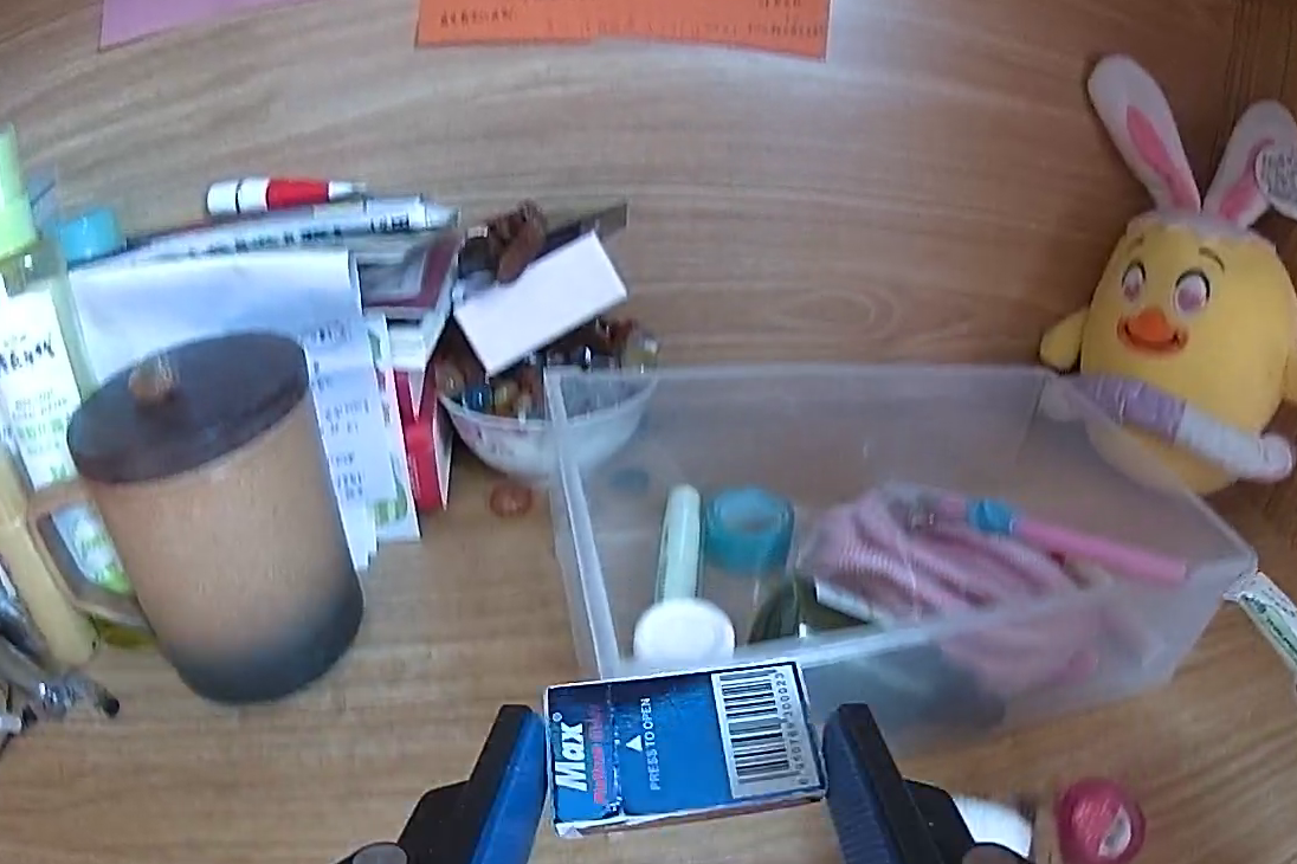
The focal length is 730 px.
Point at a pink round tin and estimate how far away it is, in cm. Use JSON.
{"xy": [1103, 825], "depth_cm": 20.4}
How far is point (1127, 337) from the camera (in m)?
0.361
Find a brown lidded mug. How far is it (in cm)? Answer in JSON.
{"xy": [227, 511], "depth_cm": 18.7}
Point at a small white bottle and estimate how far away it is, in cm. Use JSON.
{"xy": [685, 630], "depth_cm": 21.0}
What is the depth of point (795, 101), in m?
0.332
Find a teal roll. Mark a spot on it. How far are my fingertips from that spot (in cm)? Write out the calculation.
Where the fingertips would meet: pixel (686, 732), depth ≈ 13.1 cm
Teal roll: pixel (748, 526), depth ≈ 31.0 cm
Forward = object depth - fingertip depth = 31.0 - 13.1 = 17.9 cm
Right of the fingertips ≈ 2.6 cm
Down from the fingertips ≈ -4.2 cm
Total distance = √(forward² + right² + down²) = √(17.9² + 2.6² + (-4.2)²) = 18.6 cm
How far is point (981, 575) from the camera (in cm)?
27.0
